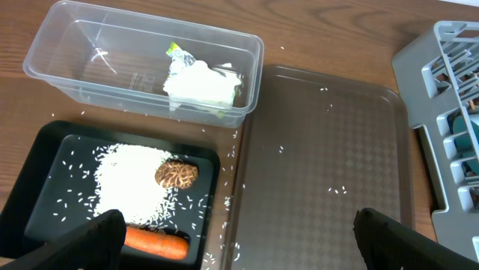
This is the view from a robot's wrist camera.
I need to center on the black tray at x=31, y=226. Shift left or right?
left

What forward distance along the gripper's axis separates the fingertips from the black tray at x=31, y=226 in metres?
about 0.179 m

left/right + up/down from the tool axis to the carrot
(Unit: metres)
left by 0.101 m, down by 0.210 m

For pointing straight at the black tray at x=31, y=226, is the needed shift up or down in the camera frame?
down

